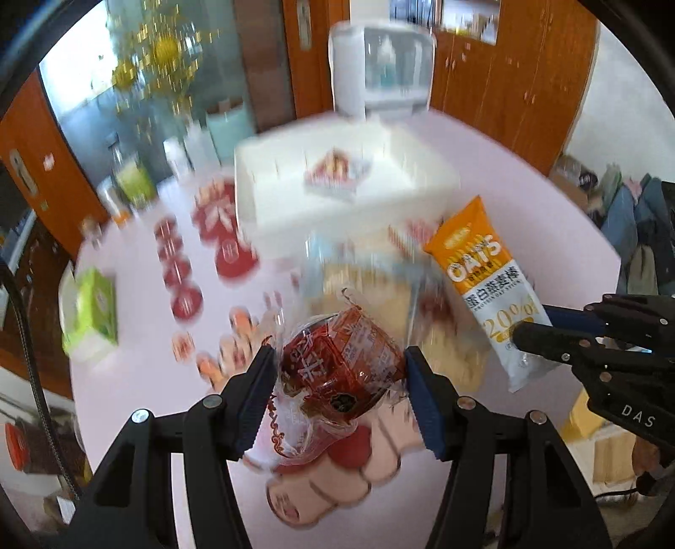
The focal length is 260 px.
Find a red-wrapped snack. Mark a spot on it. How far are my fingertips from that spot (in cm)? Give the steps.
Where the fingertips would meet: at (335, 353), depth ≈ 13.1 cm
Red-wrapped snack: at (343, 359), depth ≈ 10.3 cm
Forward = object depth − fingertip depth = 10.3 − 13.1 = -2.8 cm
Right of the fingertips ≈ 0.3 cm
Down from the fingertips ≈ -0.5 cm
Total distance = √(forward² + right² + down²) = √((-2.8)² + 0.3² + (-0.5)²) = 2.9 cm
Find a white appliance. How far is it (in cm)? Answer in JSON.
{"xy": [364, 86], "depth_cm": 47.7}
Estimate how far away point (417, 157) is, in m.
0.399
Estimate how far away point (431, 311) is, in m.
0.302
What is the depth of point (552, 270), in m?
0.354
